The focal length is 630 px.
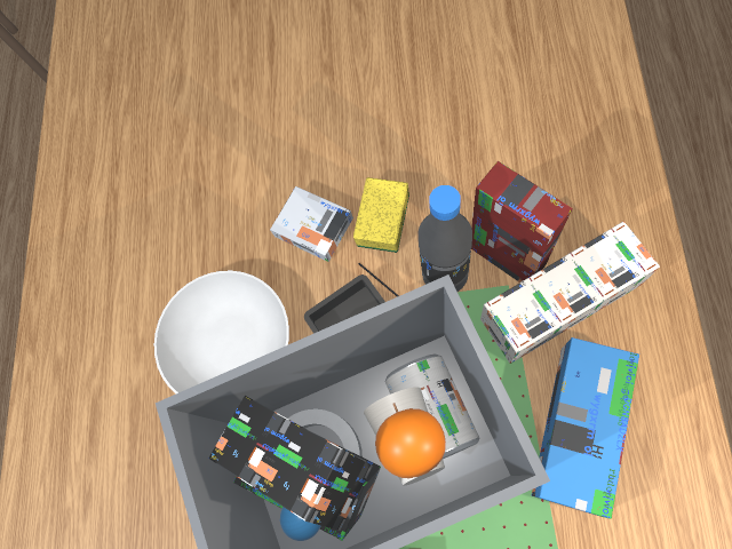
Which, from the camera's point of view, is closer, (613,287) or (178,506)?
(613,287)

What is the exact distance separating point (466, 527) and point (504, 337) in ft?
0.735

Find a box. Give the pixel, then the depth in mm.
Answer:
(311, 223), 834 mm

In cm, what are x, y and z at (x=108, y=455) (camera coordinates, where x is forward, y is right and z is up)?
(80.0, -33.0, -23.2)

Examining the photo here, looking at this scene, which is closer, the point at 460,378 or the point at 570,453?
the point at 570,453

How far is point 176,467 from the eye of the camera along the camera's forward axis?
564 millimetres

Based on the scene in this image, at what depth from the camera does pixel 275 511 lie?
0.750 meters

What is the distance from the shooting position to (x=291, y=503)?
541 mm

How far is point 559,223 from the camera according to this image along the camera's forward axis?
62.9cm

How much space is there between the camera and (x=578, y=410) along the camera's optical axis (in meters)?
0.682

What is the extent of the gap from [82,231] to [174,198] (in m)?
0.141

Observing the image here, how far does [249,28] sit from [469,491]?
750 mm

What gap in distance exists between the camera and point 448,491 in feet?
2.407

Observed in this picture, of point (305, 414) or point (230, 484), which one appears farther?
point (305, 414)

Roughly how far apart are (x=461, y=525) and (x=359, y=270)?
33.7 centimetres

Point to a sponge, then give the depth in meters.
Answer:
[381, 214], 0.818 meters

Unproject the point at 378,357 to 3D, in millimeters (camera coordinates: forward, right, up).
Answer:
(749, 14, -99)

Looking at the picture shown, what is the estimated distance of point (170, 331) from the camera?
2.671ft

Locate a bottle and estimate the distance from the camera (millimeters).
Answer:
(445, 239), 652 millimeters

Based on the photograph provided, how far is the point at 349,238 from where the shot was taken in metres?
0.851
